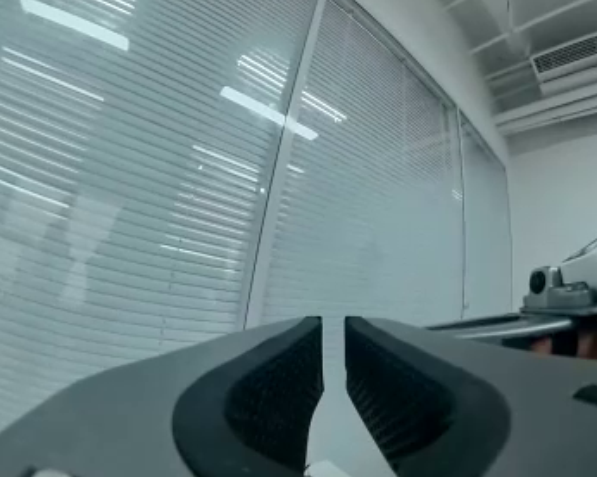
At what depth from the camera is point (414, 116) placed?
984 mm

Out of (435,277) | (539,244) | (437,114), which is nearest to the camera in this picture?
(435,277)

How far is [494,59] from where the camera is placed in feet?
5.54

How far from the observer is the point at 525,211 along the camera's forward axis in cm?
174.1

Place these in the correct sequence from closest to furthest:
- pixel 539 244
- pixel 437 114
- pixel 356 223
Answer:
pixel 356 223
pixel 437 114
pixel 539 244

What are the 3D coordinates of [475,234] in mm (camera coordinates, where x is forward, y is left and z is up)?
(1258, -972, -4)

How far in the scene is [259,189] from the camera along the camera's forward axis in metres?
0.59

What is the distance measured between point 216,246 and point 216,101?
321 mm

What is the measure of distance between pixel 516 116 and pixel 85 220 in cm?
282.0

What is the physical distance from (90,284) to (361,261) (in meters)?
0.65

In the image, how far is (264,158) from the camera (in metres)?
0.60

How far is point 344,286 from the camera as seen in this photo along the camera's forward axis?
71.6 cm

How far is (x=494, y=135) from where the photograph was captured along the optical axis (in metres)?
1.72

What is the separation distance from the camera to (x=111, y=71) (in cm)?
39.1

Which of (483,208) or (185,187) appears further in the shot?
(483,208)

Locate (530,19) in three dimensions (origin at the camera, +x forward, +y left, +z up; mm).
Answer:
(1169, -1901, 1729)

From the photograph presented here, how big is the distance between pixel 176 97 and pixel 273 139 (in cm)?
24.2

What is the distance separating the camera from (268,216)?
57.3cm

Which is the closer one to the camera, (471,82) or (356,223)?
(356,223)

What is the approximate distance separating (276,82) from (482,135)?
5.445 ft

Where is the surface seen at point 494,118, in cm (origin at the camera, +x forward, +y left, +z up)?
(179.3, -176.3, 103.2)

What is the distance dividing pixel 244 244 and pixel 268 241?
5.3cm

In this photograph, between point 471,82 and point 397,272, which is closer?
point 397,272
